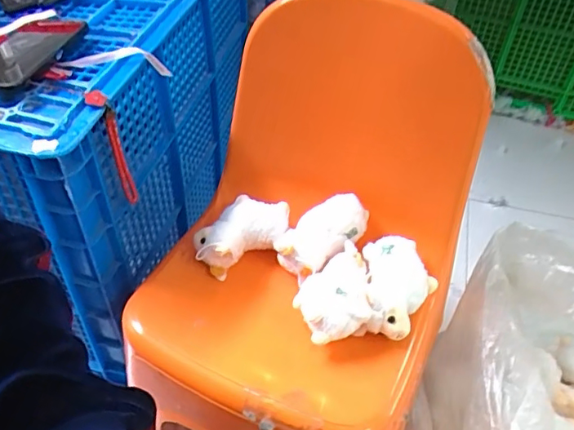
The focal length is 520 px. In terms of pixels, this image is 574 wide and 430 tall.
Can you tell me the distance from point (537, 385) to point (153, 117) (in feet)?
1.867

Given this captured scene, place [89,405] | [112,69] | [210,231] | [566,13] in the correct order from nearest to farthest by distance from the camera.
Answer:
[89,405], [112,69], [210,231], [566,13]

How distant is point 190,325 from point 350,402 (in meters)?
0.193

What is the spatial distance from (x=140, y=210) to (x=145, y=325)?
0.641 ft

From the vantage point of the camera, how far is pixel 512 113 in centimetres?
144.4

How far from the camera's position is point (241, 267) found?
2.163ft

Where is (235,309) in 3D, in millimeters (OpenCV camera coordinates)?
(-62, 112, 618)

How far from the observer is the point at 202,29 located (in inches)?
30.49

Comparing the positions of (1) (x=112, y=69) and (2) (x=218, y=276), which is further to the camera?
(2) (x=218, y=276)

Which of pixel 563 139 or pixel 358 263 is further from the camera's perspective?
pixel 563 139

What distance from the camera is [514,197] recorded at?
1.216 m

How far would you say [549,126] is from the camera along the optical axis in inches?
55.88

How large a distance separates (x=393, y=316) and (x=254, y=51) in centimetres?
37.3

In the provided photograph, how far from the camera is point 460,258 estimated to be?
4.015 feet

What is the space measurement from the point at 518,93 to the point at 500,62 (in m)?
0.103

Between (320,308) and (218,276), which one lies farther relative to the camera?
(218,276)

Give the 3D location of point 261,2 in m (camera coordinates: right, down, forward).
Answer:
(-0.047, -0.388, 0.947)

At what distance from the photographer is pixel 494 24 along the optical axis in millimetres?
1378

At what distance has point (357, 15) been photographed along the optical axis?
586 mm

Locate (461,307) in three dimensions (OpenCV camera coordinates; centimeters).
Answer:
(25.0, 13.3, 76.9)

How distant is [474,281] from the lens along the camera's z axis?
2.512ft

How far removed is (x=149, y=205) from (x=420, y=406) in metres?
0.445

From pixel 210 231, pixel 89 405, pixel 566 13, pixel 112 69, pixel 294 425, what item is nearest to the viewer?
pixel 89 405
